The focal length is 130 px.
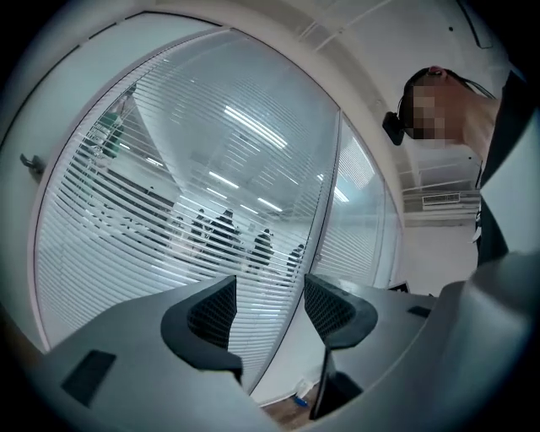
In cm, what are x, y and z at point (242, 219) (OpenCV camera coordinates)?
(-7.7, 1.5, 38.0)

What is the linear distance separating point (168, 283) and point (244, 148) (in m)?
0.466

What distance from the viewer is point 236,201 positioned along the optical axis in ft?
1.226

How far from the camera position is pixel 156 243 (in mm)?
264

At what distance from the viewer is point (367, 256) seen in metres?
0.818

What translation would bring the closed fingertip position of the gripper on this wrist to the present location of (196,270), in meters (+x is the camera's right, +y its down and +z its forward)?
(-0.206, 0.100, 0.198)

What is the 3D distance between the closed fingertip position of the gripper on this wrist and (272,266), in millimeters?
333

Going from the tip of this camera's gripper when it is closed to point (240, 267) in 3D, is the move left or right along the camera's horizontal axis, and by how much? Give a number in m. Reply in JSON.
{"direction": "left", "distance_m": 0.093}

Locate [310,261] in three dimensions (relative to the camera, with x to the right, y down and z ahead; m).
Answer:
(0.176, 0.197, 0.500)

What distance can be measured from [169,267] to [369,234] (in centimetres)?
118.9

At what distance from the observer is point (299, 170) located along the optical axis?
1.644 feet

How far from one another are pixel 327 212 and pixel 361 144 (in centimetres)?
87.7

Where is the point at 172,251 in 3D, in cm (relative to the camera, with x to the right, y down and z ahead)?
(-25.0, 9.5, 28.3)

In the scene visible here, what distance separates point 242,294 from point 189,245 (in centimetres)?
22.5

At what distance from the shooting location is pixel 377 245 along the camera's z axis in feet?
3.117

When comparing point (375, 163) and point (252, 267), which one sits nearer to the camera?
point (252, 267)

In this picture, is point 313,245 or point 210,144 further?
point 313,245

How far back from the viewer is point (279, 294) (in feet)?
1.404

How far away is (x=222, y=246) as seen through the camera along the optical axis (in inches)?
13.77

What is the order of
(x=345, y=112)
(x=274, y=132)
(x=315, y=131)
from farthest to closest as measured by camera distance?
(x=345, y=112) > (x=315, y=131) > (x=274, y=132)

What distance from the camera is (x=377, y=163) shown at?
104.2 centimetres

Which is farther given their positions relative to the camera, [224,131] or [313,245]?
[313,245]

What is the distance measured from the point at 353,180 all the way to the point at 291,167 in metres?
0.541

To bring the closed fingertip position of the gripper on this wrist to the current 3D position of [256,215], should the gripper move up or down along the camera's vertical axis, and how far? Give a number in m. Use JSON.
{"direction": "up", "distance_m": 0.051}

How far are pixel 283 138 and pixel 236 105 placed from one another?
0.224 meters

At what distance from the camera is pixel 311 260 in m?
0.504

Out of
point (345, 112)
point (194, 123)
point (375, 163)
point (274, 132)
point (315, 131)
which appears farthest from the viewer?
point (375, 163)
